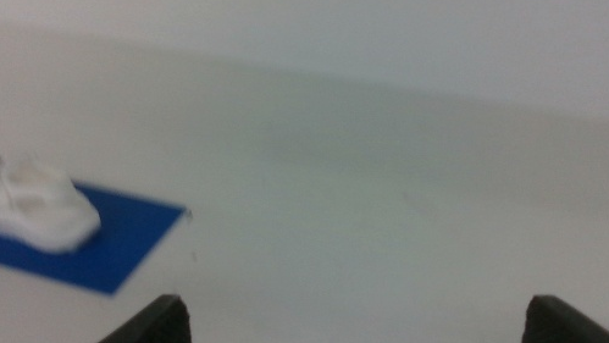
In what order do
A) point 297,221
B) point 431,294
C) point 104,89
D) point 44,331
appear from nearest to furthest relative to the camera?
point 44,331, point 431,294, point 297,221, point 104,89

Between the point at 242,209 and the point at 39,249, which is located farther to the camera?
the point at 242,209

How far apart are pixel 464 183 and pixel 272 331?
236mm

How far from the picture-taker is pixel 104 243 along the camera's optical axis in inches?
16.16

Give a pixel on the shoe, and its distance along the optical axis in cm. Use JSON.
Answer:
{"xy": [18, 203], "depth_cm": 40.4}

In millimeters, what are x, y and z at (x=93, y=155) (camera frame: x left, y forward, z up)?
(187, 501, 14)

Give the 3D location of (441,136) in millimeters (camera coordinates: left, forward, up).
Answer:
(-140, 561, 36)

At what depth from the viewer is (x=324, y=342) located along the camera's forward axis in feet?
1.138

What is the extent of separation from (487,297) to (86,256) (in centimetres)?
28.5

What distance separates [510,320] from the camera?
0.367 metres

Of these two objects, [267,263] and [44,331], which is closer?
[44,331]

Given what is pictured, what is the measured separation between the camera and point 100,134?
52.7cm

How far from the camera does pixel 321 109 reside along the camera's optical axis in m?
0.594

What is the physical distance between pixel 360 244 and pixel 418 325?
0.083 m

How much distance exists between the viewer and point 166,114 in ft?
1.853

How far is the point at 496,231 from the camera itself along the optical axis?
17.41 inches

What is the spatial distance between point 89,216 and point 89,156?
0.337ft

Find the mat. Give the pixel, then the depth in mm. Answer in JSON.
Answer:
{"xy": [123, 239], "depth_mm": 415}

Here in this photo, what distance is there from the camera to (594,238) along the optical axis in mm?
440
